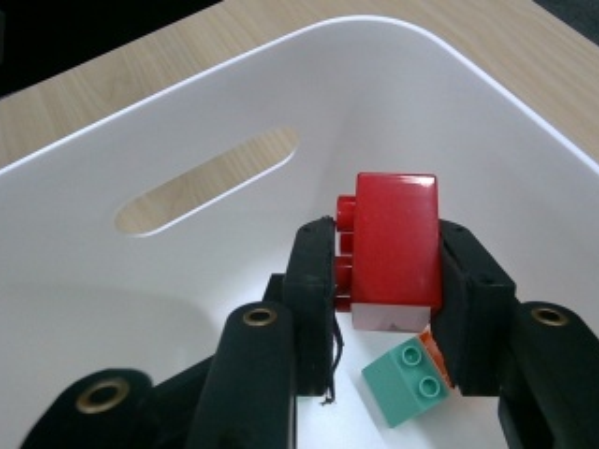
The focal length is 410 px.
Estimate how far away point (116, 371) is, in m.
0.061
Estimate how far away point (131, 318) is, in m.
0.196
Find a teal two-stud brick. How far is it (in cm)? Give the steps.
Location: (407, 384)
Edge pixels: (389, 352), (421, 411)
Size in pixels = sqrt((421 - 389)^2 + (411 - 352)^2) = 67 px
Real size ≈ 3.0 cm
Depth = focal length * real size / size in pixels = 410 * 3.0 / 67 = 18.4 cm
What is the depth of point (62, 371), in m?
0.150
